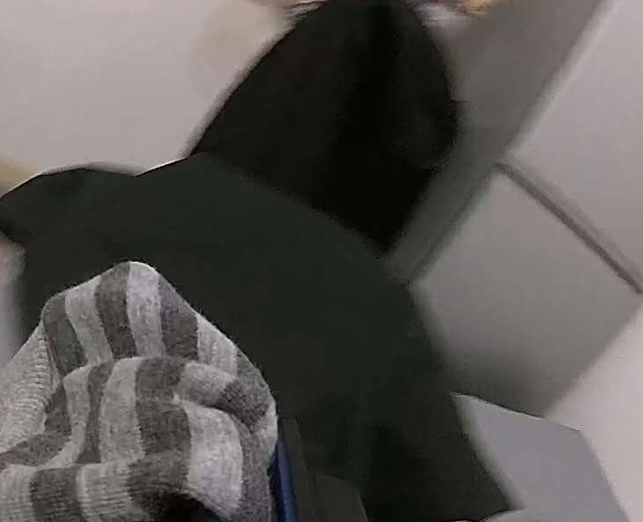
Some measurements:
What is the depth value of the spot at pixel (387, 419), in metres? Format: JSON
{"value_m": 0.385}
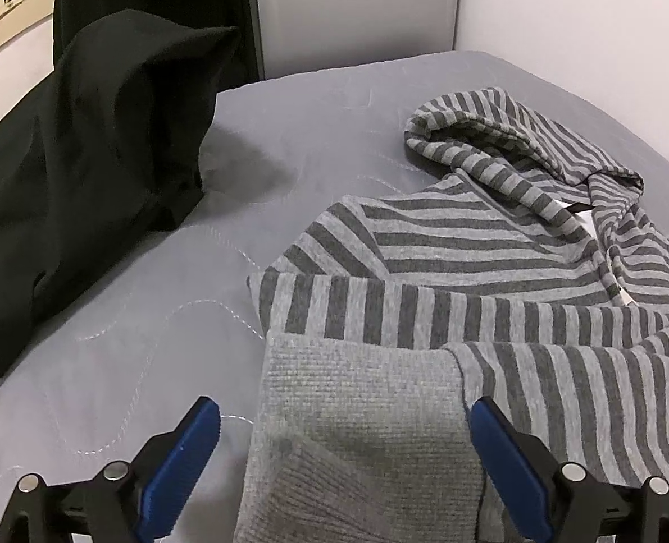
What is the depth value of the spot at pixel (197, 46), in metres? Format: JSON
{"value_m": 0.154}
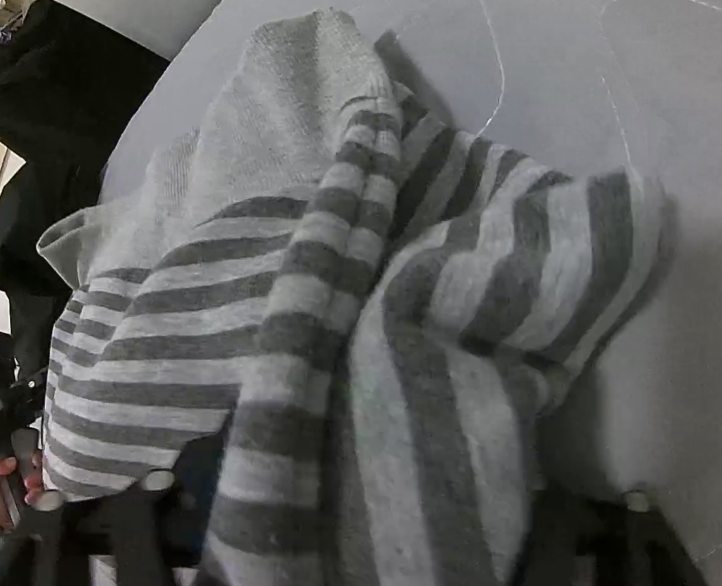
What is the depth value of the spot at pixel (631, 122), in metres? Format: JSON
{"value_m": 0.082}
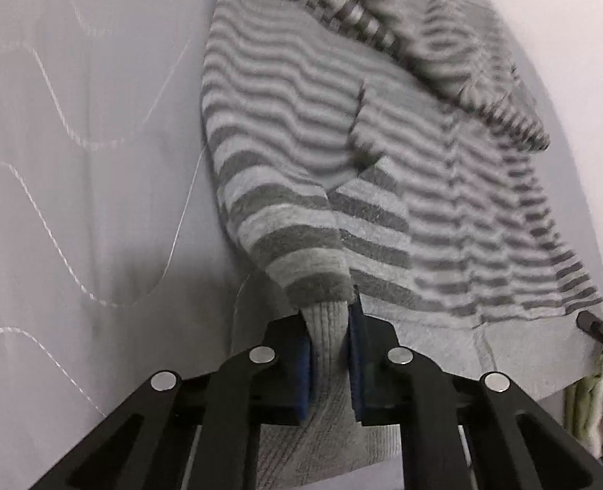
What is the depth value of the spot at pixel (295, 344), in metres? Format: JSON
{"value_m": 0.087}
